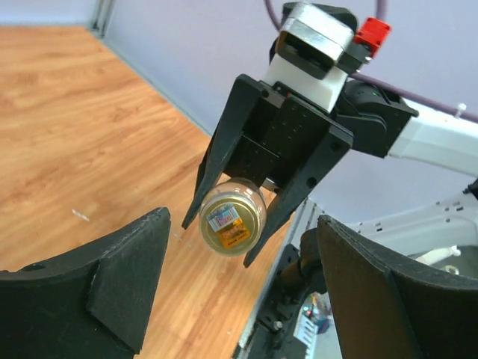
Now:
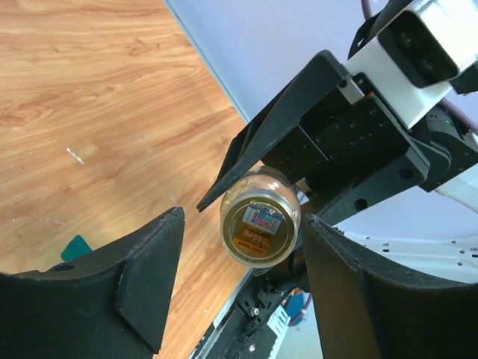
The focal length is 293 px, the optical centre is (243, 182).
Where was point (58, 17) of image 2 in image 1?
[48, 106]
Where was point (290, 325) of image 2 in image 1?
[318, 333]
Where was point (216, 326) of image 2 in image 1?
[242, 346]
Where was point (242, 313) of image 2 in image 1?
[266, 329]
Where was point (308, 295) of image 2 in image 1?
[328, 298]
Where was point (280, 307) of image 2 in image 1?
[304, 317]
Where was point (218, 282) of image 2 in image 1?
[235, 303]
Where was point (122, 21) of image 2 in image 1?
[101, 96]
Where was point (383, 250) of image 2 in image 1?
[377, 230]
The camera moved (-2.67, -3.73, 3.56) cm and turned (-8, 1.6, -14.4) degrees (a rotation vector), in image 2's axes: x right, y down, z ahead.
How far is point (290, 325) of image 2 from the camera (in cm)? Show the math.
In image 1: (318, 333)
Lens distortion: small
Corrected for the turn = (318, 333) rotated by (8, -1.6, 14.4) degrees = (273, 296)
Disparity in y = 296 - 325 = -29 px
Pixels from centre = 296 - 182 = 114 px
Depth = (focal length * move down - pixels from centre * move ahead) / disparity = (293 * (-3.73) - 114 * 3.56) / (-29) = (-1092.89 - 405.84) / (-29) = -1498.73 / (-29) = 51.7 cm
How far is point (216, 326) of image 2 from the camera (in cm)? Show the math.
In image 1: (242, 346)
Lens distortion: small
Corrected for the turn = (242, 346) rotated by (8, -1.6, 14.4) degrees = (201, 291)
Disparity in y = 291 - 326 = -35 px
Pixels from centre = 291 - 182 = 109 px
Depth = (focal length * move down - pixels from centre * move ahead) / disparity = (293 * (-3.73) - 109 * 3.56) / (-35) = (-1092.89 - 388.04) / (-35) = -1480.93 / (-35) = 42.3 cm
